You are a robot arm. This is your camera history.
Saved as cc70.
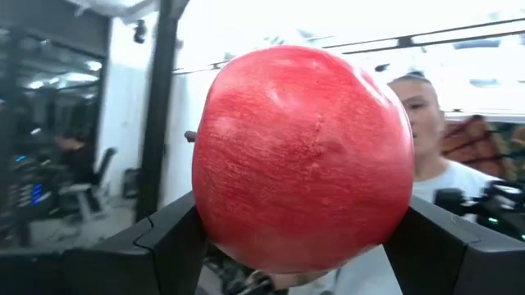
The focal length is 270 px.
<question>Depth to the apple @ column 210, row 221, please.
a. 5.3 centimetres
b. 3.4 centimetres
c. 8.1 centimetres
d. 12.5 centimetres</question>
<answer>c. 8.1 centimetres</answer>
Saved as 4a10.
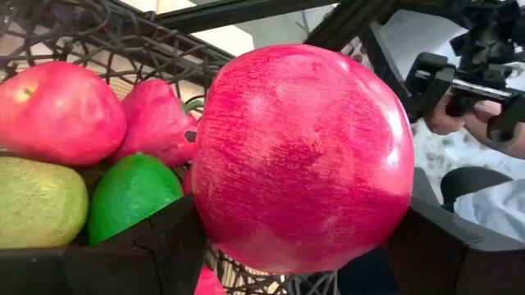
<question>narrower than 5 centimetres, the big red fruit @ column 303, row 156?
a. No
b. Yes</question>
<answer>a. No</answer>
